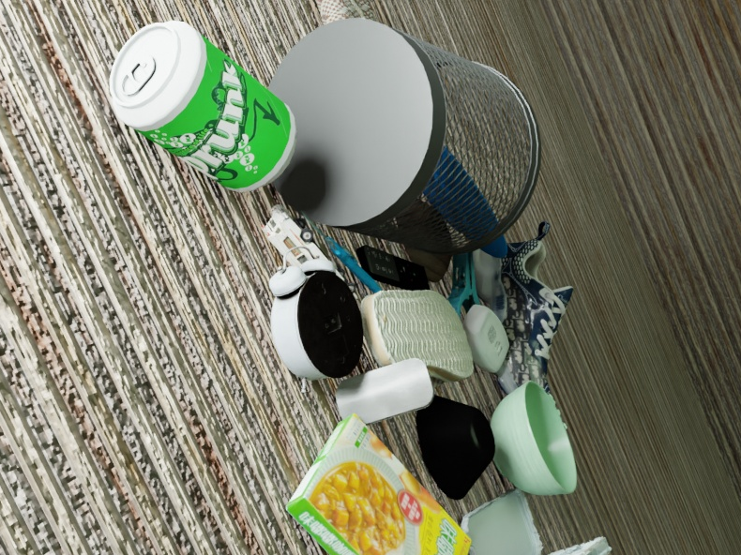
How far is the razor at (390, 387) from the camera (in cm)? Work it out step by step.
Edge pixels: (337, 407), (431, 380)
Real size across the line of sight ≈ 9.6 cm
Apparent size = √((431 - 337)² + (407 - 380)²) = 98 px
Focal length ≈ 860 px
Distance from the camera = focal length · real size / apparent size = 860 · 9.6 / 98 = 84.2 cm
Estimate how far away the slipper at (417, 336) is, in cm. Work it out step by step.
Edge pixels: (364, 334), (467, 334)
Real size across the line of sight ≈ 11.1 cm
Apparent size = 467 - 364 = 103 px
Distance from the camera = focal length · real size / apparent size = 860 · 11.1 / 103 = 92.7 cm
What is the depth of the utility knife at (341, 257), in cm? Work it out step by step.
Edge pixels: (304, 217), (379, 291)
Real size across the line of sight ≈ 10.5 cm
Apparent size = √((379 - 304)² + (291 - 217)²) = 105 px
Distance from the camera = focal length · real size / apparent size = 860 · 10.5 / 105 = 86.0 cm
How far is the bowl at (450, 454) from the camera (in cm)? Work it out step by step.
Edge pixels: (452, 400), (452, 499)
Real size across the line of sight ≈ 11.1 cm
Apparent size = 499 - 400 = 99 px
Distance from the camera = focal length · real size / apparent size = 860 · 11.1 / 99 = 96.4 cm
